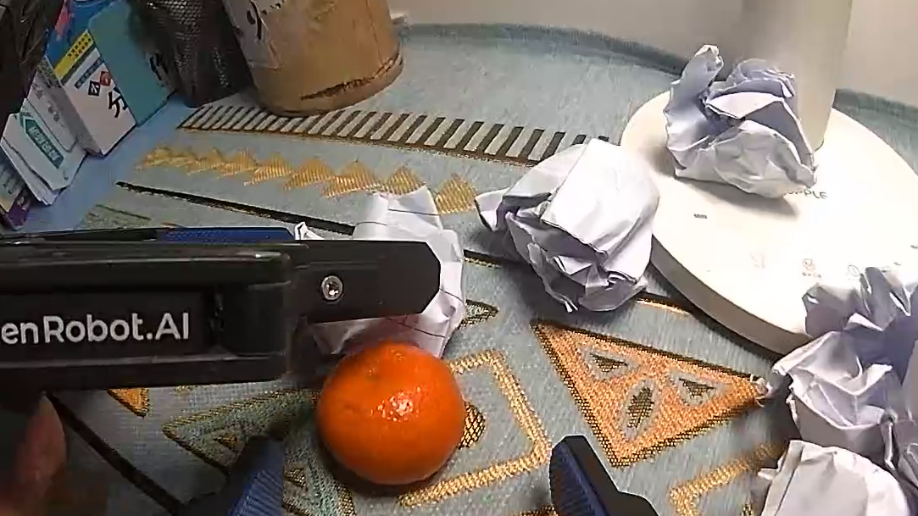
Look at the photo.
The picture puts the small orange mandarin located at [391, 413] at a depth of 12.9 cm.
To fit around the small orange mandarin located at [391, 413], the fingers should spread 3.9 cm.
